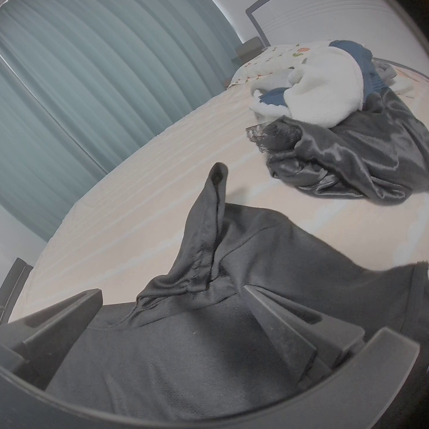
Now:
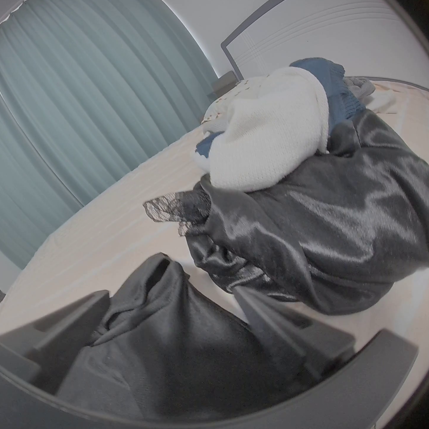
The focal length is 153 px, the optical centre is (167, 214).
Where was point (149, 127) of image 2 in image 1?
[172, 92]
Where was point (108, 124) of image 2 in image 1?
[130, 89]
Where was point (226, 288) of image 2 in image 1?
[314, 192]
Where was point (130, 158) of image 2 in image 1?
[154, 123]
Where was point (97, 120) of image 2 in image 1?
[118, 86]
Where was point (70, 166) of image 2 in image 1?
[91, 134]
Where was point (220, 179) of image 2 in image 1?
[300, 117]
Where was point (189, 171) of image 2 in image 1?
[238, 125]
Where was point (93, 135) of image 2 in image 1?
[115, 101]
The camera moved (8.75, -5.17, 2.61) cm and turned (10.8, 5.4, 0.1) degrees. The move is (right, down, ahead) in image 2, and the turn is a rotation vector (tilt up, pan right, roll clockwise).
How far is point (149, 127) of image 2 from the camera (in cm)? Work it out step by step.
Match in image 1: (172, 92)
Lens distortion: too large to triangulate
Estimated depth ≈ 118.5 cm
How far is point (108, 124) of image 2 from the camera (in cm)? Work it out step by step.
Match in image 1: (130, 89)
Lens distortion: too large to triangulate
Estimated depth ≈ 111.4 cm
